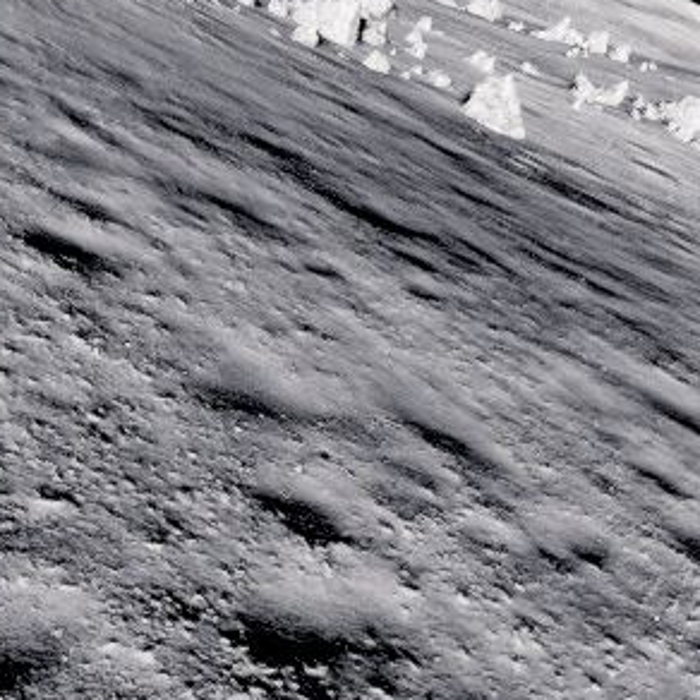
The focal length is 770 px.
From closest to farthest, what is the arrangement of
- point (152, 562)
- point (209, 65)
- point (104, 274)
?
point (152, 562)
point (104, 274)
point (209, 65)

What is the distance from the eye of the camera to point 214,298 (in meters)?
6.70

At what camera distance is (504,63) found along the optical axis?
115 feet

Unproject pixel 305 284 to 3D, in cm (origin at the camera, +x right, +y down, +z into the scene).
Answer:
(-45, -58, 781)

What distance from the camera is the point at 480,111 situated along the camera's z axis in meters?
22.1

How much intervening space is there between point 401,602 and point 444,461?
1.78 metres

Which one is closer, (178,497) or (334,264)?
(178,497)

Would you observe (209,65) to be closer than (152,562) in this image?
No

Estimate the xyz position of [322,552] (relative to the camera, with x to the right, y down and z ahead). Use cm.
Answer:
(-16, 120, 434)

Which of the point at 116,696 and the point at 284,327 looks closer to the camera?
the point at 116,696

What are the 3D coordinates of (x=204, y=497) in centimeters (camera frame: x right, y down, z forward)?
(-85, 87, 436)

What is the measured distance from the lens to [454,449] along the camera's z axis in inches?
239

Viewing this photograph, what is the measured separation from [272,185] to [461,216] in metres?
3.80

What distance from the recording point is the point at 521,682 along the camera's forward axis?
404 centimetres

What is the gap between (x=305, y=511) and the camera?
4613 mm

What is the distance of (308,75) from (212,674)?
16335mm

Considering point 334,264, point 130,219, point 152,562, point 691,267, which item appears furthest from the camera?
point 691,267

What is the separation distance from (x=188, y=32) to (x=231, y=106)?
4.68 metres

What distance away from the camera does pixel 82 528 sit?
3.76 m

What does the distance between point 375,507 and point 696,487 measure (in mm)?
3962

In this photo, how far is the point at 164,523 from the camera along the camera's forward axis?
4025 mm

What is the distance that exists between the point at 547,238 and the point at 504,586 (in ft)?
33.0

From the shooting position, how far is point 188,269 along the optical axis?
699 centimetres
